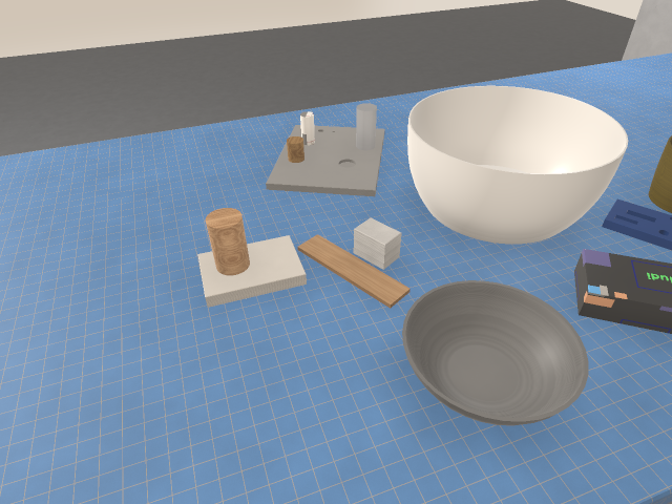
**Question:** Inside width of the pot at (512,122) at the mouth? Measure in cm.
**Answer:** 24

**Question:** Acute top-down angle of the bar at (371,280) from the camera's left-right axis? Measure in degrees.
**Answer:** 44

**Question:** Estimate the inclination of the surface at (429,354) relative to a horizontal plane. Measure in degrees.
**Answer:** 39

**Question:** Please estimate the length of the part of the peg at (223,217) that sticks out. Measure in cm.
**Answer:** 6

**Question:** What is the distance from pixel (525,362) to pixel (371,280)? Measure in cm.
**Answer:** 17

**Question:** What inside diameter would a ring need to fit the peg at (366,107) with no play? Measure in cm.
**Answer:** 3

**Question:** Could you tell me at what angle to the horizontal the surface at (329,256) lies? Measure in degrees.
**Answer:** 0

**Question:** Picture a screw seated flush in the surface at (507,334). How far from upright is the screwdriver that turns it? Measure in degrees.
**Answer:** 39

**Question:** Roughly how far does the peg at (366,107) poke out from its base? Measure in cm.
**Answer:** 6

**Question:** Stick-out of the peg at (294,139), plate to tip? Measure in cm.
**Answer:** 3

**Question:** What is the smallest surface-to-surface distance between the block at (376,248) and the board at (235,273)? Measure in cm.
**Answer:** 7

